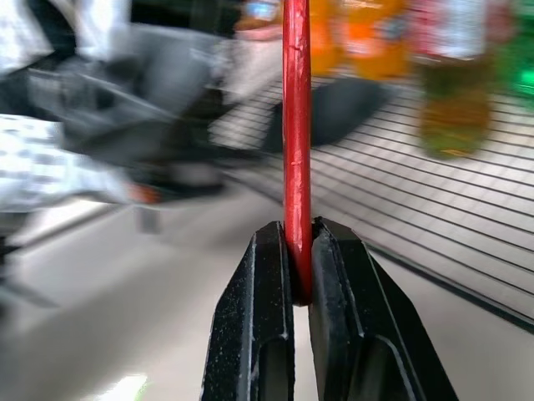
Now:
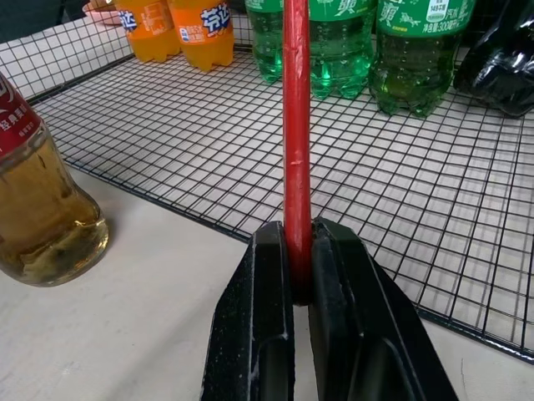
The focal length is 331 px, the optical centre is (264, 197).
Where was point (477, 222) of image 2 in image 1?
out of view
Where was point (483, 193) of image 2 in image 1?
out of view
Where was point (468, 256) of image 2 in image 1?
out of view
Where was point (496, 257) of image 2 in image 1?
out of view
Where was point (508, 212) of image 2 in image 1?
out of view
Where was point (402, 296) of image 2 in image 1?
on the gripper
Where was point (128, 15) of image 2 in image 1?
hidden
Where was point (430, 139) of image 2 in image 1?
out of view
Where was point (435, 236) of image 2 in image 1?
out of view
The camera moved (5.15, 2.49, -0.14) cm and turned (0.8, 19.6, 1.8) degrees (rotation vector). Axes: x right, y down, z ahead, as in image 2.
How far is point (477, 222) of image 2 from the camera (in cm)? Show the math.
Same point in image 1: out of view, so can't triangulate
Estimated depth ≈ 17.6 cm
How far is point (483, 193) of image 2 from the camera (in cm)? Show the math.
Same point in image 1: out of view, so can't triangulate
Estimated depth ≈ 19.1 cm
